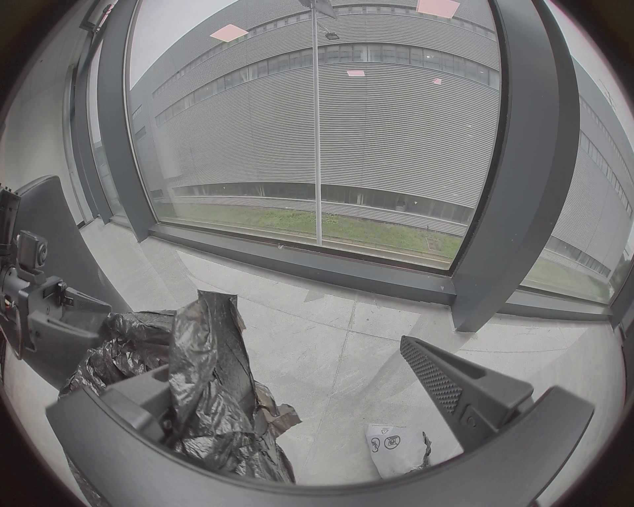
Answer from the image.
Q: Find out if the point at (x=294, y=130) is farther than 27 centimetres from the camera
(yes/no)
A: Yes
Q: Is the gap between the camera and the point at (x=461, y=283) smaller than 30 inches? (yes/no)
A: Yes
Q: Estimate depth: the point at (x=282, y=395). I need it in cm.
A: 25.2 centimetres
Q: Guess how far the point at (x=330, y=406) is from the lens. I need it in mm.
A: 236 millimetres
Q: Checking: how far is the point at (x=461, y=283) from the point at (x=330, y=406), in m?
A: 0.402 metres
